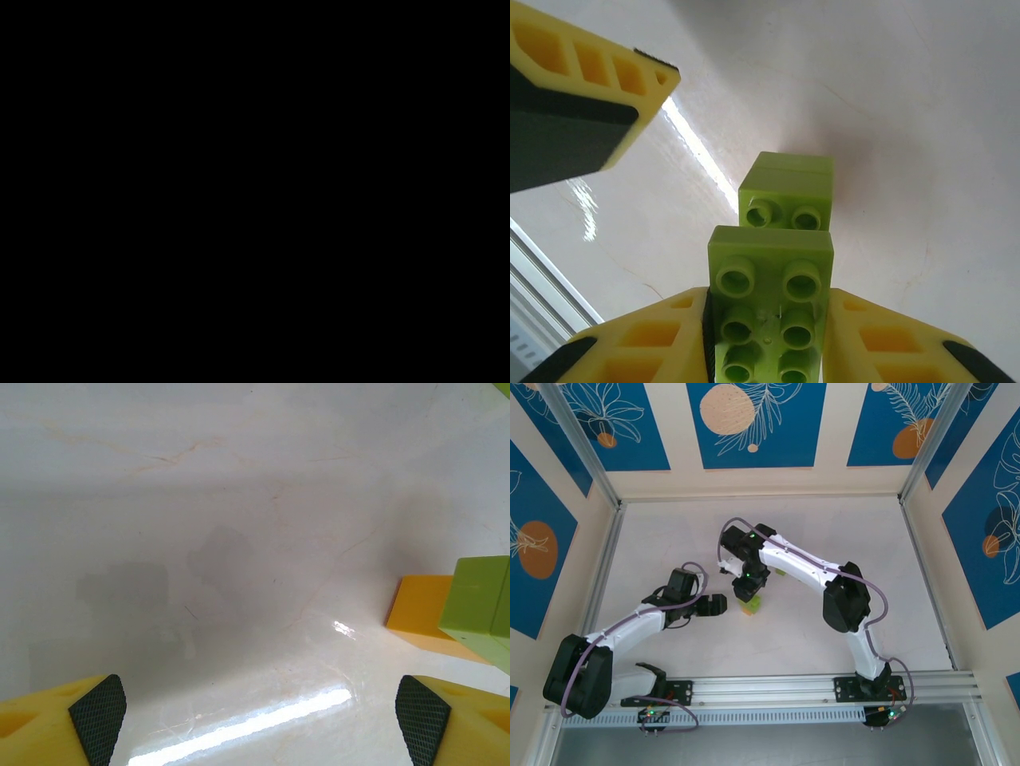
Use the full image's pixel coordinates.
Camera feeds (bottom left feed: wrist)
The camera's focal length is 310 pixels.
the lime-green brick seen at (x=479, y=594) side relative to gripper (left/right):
right
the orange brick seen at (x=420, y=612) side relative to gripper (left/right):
right
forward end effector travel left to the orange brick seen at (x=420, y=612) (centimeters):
6
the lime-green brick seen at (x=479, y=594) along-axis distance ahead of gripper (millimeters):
29
